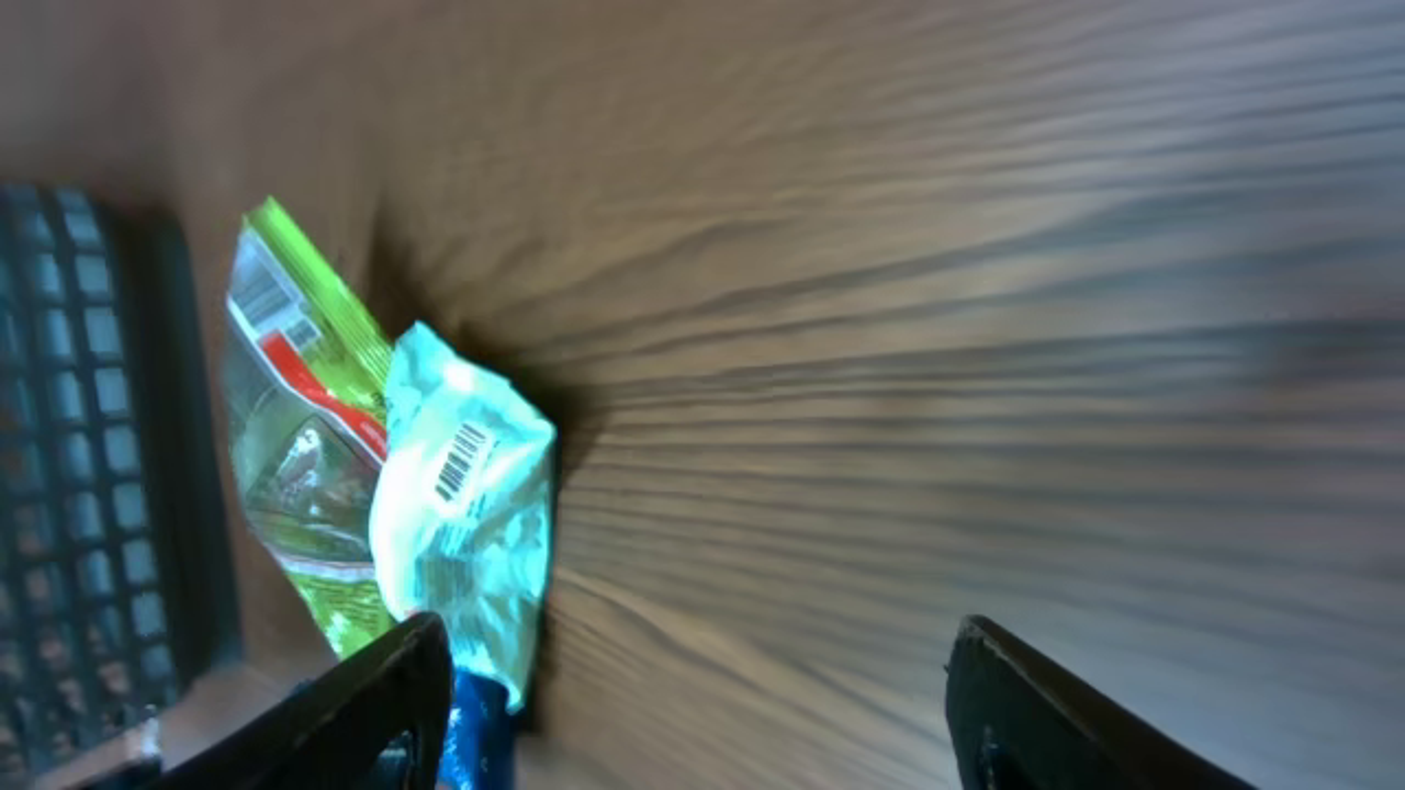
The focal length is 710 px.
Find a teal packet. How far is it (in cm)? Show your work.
Position in the image: (459, 505)
Endpoints: (373, 507), (552, 529)
Size in the image = √((552 − 373)² + (529 − 507)²) = 180 px
Physical size ≈ 6.0 cm
Distance = focal length × physical size / size in the image = 710 × 6.0 / 180 = 23.7 cm
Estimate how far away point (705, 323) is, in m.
0.205
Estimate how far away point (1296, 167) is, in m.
0.121
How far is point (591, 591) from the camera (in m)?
0.253
